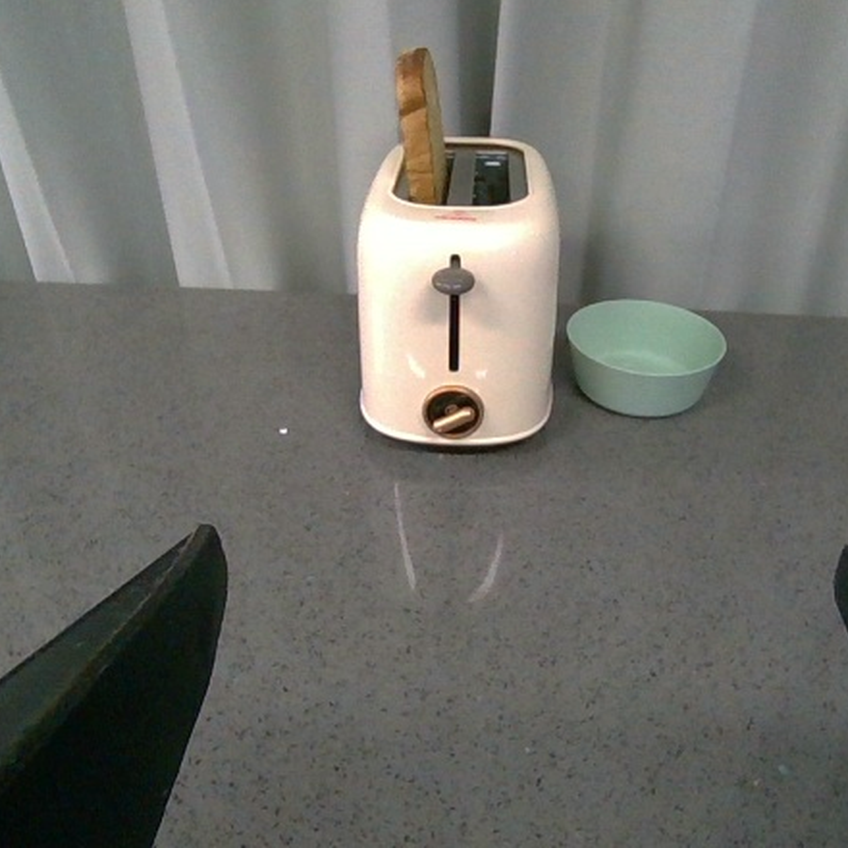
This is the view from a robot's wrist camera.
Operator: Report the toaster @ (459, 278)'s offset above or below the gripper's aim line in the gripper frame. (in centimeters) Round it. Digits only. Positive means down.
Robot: 9
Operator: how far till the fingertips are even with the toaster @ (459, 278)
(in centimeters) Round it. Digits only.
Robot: 34
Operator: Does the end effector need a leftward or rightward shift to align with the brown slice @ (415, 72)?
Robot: left
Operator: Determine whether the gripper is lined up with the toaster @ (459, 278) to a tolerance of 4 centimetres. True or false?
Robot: False.
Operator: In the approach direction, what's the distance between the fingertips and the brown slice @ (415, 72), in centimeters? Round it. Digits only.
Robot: 45
